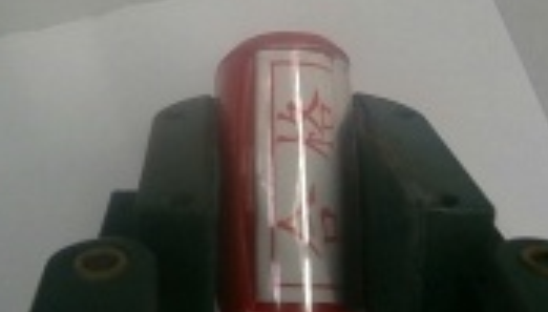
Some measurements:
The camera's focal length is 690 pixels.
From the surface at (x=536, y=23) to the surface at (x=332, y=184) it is 91 mm.
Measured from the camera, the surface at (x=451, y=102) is 151 mm away.
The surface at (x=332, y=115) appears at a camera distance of 97 mm.
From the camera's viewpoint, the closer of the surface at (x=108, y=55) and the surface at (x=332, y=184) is the surface at (x=332, y=184).
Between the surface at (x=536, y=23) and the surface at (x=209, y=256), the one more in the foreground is the surface at (x=209, y=256).
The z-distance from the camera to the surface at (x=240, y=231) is 91 mm.
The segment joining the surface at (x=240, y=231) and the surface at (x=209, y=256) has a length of 14 mm.
